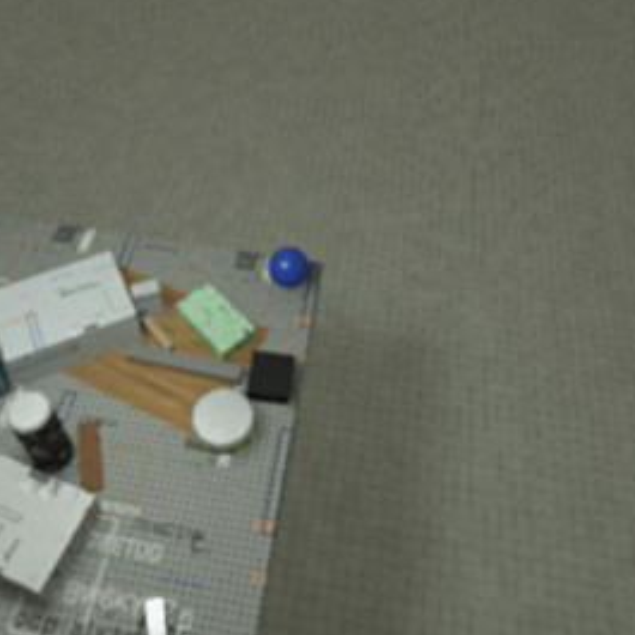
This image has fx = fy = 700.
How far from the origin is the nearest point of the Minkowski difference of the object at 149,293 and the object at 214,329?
19 millimetres
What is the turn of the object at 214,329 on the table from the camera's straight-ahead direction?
49°
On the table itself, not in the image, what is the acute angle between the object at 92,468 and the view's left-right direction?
75°
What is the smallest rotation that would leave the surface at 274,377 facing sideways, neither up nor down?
90°
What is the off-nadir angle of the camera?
34°
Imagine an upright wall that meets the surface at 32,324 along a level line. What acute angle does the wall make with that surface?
90°
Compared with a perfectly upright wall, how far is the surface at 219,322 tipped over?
90°
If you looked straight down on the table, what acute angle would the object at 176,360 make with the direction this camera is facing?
83°
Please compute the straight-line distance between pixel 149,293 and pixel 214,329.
108 millimetres
